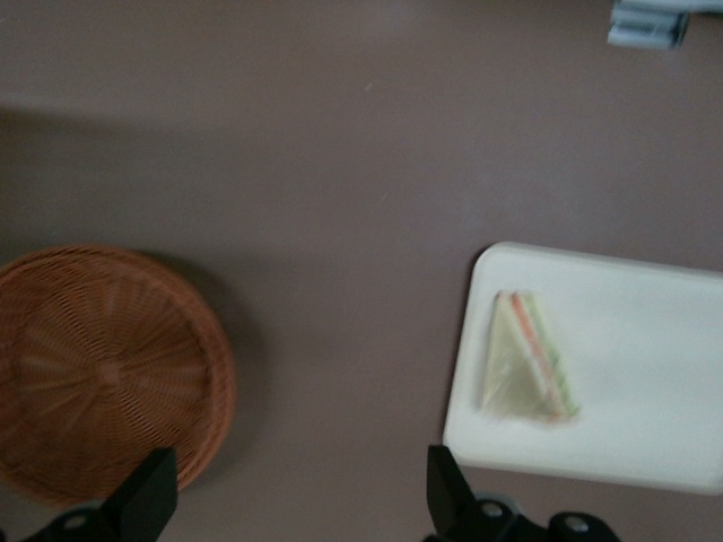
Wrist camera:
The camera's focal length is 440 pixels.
Depth to the tray at pixel (644, 384), please. (in inches) Use a full sentence.
Answer: From where the picture was taken, the tray at pixel (644, 384) is about 20.9 inches away.
Which has the larger distance to the camera, the surface at (608, 346) or the surface at (121, 517)? Use a full sentence.
Answer: For the surface at (608, 346) versus the surface at (121, 517), the deeper object is the surface at (608, 346).
Distance of the surface at (167, 153) from the lens? (in inches) Use a full sentence.
Answer: The distance between the camera and the surface at (167, 153) comes out to 19.0 inches.
How far away from the viewer does the surface at (364, 438) sit? (in inches) Use a full sentence.
Answer: The z-distance from the camera to the surface at (364, 438) is 20.7 inches.
Estimate depth: the surface at (547, 457). (in inches) Use a full sentence.
Answer: The depth of the surface at (547, 457) is 21.0 inches.
